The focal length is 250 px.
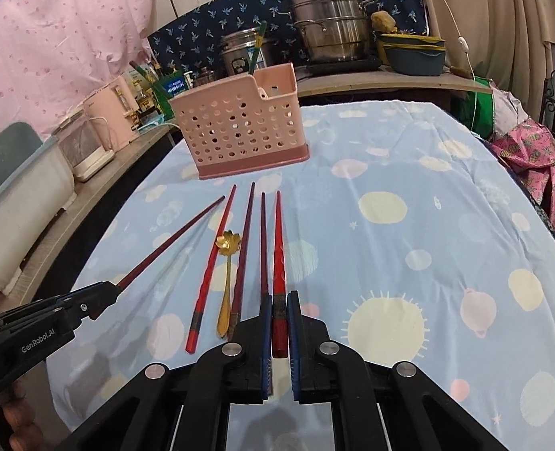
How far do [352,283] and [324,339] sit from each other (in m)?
0.12

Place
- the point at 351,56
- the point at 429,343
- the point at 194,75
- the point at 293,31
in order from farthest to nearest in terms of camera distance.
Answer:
the point at 194,75 → the point at 293,31 → the point at 351,56 → the point at 429,343

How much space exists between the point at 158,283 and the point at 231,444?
0.19 meters

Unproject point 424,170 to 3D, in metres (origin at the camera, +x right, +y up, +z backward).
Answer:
(0.188, 0.073, -0.274)

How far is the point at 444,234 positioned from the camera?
0.20m

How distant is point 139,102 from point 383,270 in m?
1.22

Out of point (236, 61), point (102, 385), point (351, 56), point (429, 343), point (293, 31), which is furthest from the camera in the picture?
point (293, 31)

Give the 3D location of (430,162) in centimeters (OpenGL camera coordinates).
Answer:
(20.7, 8.8, -28.4)

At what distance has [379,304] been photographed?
0.573ft

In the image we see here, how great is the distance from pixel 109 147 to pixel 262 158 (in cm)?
66.7

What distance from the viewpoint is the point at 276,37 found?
0.98m

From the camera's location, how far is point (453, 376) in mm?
115

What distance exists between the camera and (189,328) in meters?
0.20

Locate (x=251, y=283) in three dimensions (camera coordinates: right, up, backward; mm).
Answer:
(-24, -53, -222)

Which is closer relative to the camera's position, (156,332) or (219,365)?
(219,365)

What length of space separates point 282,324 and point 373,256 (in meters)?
0.13

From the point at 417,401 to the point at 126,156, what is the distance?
73.3 centimetres

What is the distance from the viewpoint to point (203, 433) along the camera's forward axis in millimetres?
40

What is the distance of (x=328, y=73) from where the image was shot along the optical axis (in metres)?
0.77

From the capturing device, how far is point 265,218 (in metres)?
0.28

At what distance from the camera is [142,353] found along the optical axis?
7.39 inches

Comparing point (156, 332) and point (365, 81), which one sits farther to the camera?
point (365, 81)

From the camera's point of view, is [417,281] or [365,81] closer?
[417,281]
